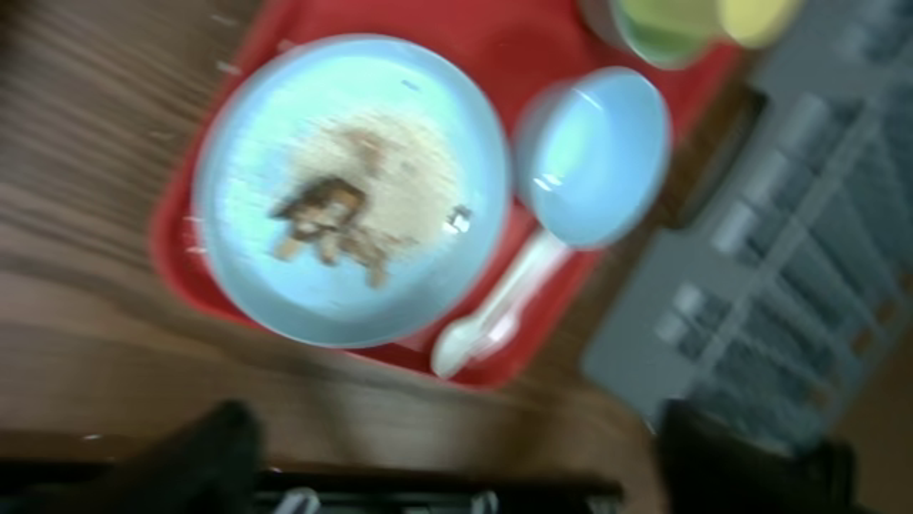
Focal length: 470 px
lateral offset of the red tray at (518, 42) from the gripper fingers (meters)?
Around 0.038 meters to the right.
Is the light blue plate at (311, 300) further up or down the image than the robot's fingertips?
The light blue plate at (311, 300) is further up in the image.
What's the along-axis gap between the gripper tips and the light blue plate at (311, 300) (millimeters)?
178 millimeters in the pointing direction.
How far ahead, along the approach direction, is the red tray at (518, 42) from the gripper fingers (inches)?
Estimated 9.9 inches.
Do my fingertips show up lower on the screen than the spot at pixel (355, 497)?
No.
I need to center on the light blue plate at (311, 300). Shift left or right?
Left for the light blue plate at (311, 300).
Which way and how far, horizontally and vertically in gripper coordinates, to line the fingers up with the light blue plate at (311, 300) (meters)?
Go 0.092 meters to the left and 0.079 meters down.
